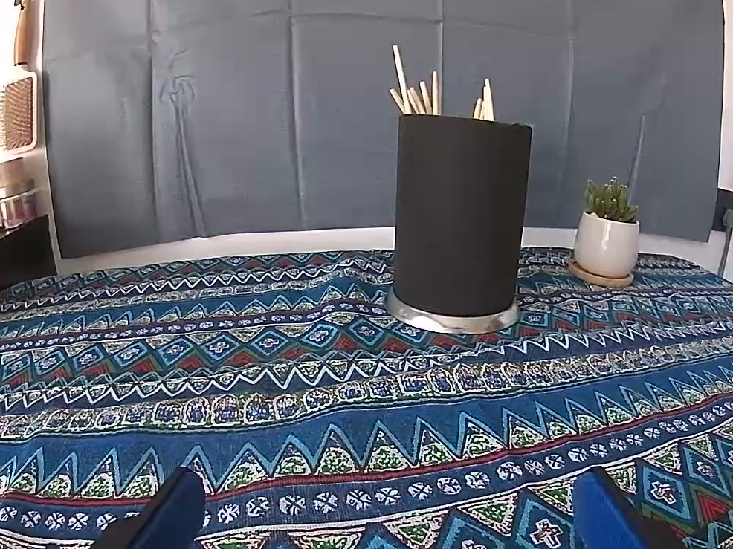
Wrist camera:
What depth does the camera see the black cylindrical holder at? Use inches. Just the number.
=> 12.0
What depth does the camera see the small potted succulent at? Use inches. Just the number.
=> 18.0
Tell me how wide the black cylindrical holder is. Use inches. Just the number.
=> 4.0
